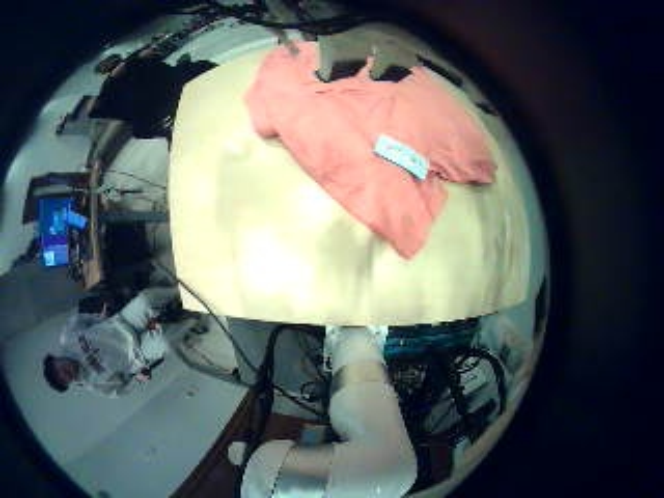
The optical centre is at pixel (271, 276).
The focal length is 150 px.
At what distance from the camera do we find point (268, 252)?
11.09 inches

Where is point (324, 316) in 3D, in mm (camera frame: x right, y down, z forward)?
(99, 75, 275)

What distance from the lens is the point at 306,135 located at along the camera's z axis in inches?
7.40

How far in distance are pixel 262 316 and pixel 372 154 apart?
0.362 metres

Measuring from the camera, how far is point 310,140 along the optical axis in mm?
190

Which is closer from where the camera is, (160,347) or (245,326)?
(245,326)

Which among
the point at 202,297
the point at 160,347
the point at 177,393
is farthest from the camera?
the point at 177,393

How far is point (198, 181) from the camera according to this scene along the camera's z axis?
29.6 cm

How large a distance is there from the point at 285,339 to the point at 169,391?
1.660 metres

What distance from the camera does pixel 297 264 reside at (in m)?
0.270

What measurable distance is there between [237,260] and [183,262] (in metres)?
0.162

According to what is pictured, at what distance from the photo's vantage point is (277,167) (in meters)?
0.240

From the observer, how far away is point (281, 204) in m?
0.254

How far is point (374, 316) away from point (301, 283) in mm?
148

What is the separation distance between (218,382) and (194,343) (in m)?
0.508

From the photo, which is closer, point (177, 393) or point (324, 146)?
point (324, 146)

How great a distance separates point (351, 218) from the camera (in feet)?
0.734

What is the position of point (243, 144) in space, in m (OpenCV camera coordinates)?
(-0.055, -0.262, 0.246)

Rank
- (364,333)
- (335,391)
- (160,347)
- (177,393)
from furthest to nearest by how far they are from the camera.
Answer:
(177,393), (160,347), (364,333), (335,391)

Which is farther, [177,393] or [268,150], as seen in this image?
[177,393]

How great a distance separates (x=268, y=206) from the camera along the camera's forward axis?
262 mm

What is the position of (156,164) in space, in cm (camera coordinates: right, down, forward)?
(-138.4, -134.4, 132.3)

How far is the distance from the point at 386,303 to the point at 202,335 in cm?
161.8
